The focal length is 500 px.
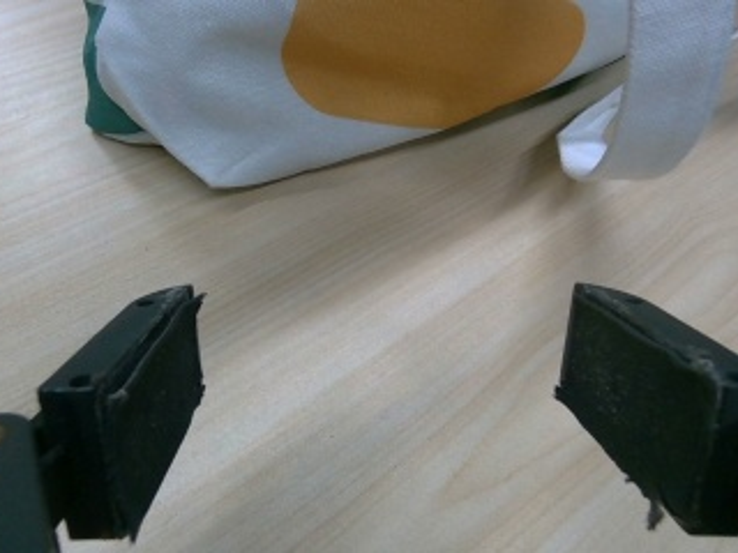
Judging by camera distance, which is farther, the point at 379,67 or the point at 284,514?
the point at 379,67

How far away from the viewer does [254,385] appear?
143mm

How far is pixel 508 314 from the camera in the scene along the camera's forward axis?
0.562 ft

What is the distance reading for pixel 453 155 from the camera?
0.218 m

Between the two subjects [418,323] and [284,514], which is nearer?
[284,514]

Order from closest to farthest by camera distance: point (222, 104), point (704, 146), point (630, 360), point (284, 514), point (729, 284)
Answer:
point (630, 360) < point (284, 514) < point (222, 104) < point (729, 284) < point (704, 146)

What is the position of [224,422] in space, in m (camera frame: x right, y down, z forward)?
(-0.040, 0.040, 0.135)

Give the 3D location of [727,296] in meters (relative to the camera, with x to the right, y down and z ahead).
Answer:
(0.132, 0.007, 0.191)

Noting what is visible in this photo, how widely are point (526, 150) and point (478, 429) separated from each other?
0.136 metres

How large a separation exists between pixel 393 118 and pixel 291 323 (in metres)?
0.081

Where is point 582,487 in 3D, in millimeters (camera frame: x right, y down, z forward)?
(58, 58, 140)

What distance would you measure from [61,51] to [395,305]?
0.199 meters

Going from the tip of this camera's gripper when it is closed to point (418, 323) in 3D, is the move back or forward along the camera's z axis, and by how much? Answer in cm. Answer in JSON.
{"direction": "forward", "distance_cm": 5.0}

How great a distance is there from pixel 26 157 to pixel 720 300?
0.264m

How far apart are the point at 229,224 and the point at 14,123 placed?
10.3 cm

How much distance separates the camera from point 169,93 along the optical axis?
0.151m

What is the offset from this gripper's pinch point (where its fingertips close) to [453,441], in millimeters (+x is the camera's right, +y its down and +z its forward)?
(20, 39, 28)

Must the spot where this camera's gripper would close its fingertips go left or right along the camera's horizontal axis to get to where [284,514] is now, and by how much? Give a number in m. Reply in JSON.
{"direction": "left", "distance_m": 0.025}

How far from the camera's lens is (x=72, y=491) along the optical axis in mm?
63

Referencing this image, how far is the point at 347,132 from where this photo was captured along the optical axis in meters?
0.176

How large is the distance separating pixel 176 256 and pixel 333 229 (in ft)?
0.182

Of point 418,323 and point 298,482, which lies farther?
point 418,323

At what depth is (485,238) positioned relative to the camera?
191 mm

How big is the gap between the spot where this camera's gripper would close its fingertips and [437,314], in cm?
5.6

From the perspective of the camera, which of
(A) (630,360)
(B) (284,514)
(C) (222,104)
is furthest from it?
(C) (222,104)

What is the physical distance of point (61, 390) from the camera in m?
0.060

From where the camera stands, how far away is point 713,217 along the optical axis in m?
0.217
